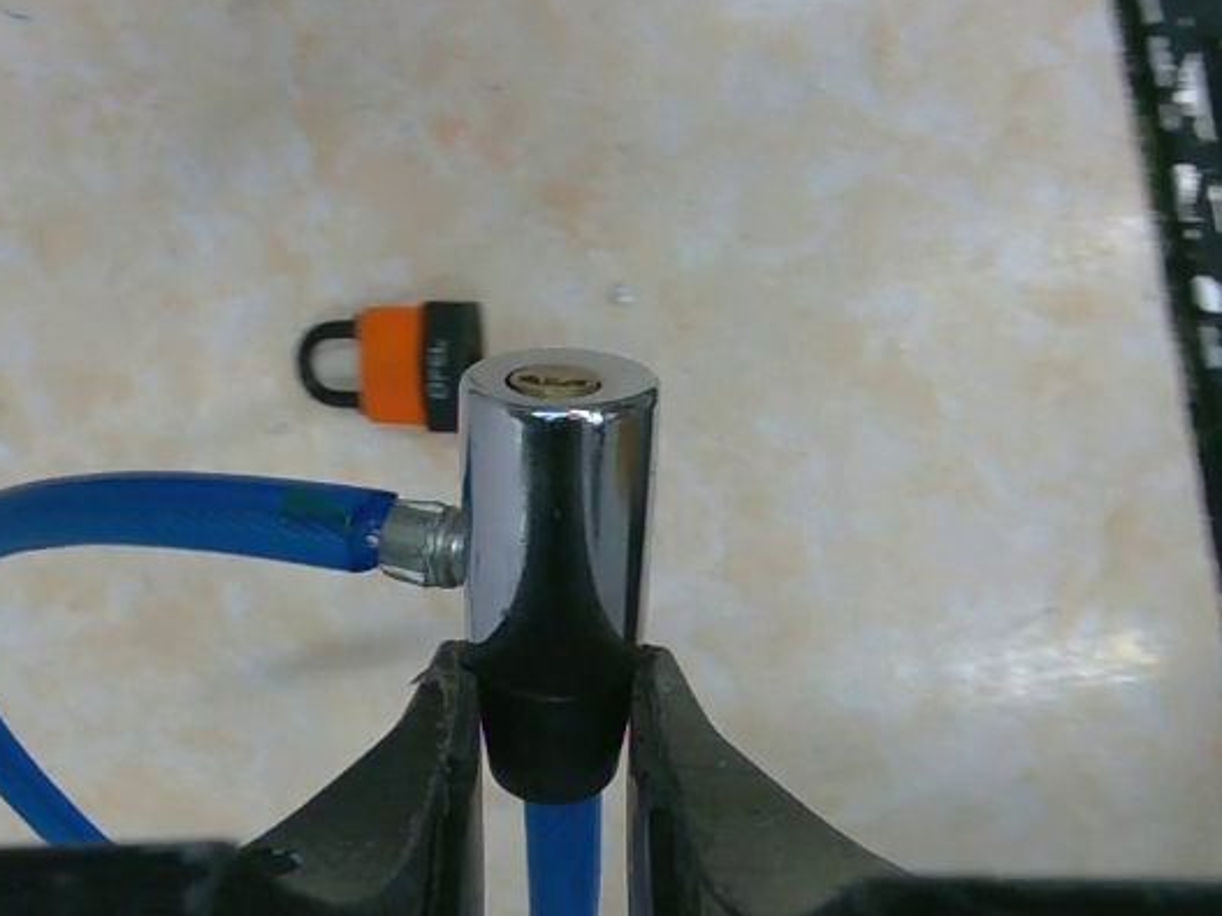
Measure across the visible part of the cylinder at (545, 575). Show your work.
Actual size ~ 2.3 cm
Opposite edges: (466, 571), (642, 580)
Size in pixels = sqrt((642 - 466)**2 + (580 - 571)**2) = 176 px
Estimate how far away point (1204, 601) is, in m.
0.328
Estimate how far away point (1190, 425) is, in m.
0.315
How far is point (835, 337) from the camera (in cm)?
33.5
